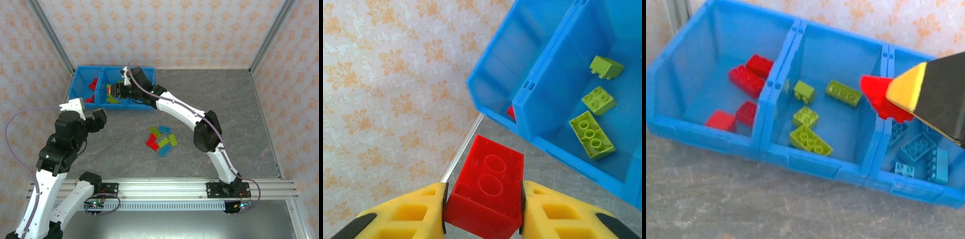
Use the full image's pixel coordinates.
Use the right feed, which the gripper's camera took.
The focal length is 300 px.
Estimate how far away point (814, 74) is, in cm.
57.0
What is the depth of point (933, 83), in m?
0.200
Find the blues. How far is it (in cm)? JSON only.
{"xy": [922, 152], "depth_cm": 50.8}
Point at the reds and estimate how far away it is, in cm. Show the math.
Position in the image: (747, 76)
Endpoints: (740, 88), (752, 72)
Apparent size = √((752 - 740)² + (88 - 72)²) = 20 px
Real size ≈ 3.6 cm
Depth = focal length · real size / apparent size = 300 · 3.6 / 20 = 54.0 cm
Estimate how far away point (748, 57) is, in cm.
55.7
